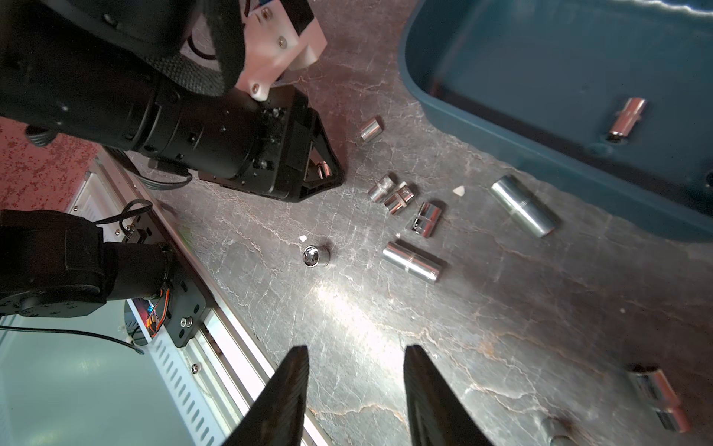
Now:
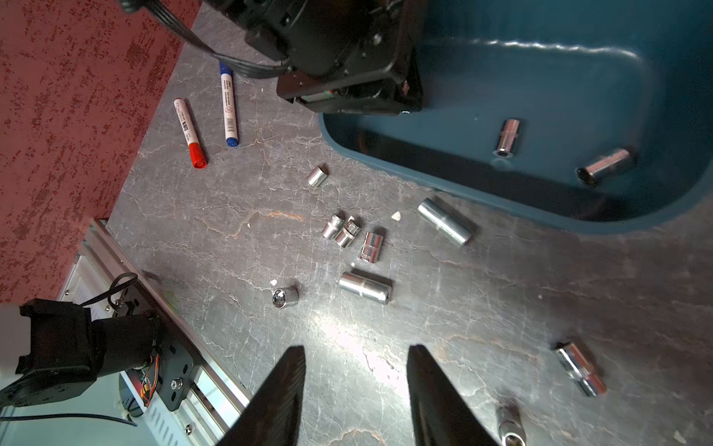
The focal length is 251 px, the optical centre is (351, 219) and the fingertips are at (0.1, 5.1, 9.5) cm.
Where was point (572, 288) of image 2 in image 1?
[665, 309]
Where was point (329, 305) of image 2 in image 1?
[363, 274]
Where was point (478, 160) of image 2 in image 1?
[570, 139]
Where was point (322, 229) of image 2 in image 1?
[368, 190]
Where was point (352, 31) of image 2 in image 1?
out of view
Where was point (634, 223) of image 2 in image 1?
out of view
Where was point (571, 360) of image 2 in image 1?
[653, 387]
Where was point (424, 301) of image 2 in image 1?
[478, 290]
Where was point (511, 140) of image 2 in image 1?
[631, 123]
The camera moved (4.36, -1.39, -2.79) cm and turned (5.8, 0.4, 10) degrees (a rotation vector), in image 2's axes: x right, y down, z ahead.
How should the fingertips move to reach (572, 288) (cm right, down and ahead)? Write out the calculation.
Same point in image 1: (665, 309)
Lens distortion: small
Corrected for the turn = (665, 309) rotated by (-5.8, -0.4, -10) degrees = (683, 280)
Disparity in x = 683 − 572 = 111 px
Pixels from centre = 683 − 351 = 332 px
Depth = (focal length × move right − pixels from centre × move ahead) / disparity = (251 × 4.36 − 332 × (-2.79)) / 111 = (1094.36 − (-926.28)) / 111 = 2020.64 / 111 = 18.2 cm
Right of the camera ≈ 16.1 cm
Down from the camera ≈ 4.8 cm
Offset = (right, down, depth) − fingertips = (16.1, 4.8, 18.2) − (0.1, 5.1, 9.5) = (16.0, -0.3, 8.7) cm
Between the fingers? no
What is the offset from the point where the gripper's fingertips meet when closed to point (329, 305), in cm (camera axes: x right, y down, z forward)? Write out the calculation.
Same point in image 1: (363, 274)
Lens distortion: small
Corrected for the turn = (363, 274) rotated by (-5.8, -0.4, -10) degrees = (373, 298)
Disparity in x = 373 − 329 = 44 px
Pixels from centre = 373 − 351 = 22 px
Depth = (focal length × move right − pixels from centre × move ahead) / disparity = (251 × 4.36 − 22 × (-2.79)) / 44 = (1094.36 − (-61.38)) / 44 = 1155.74 / 44 = 26.3 cm
Right of the camera ≈ -2.3 cm
Down from the camera ≈ 8.5 cm
Offset = (right, down, depth) − fingertips = (-2.3, 8.5, 26.3) − (0.1, 5.1, 9.5) = (-2.4, 3.4, 16.8) cm
Between the fingers? no
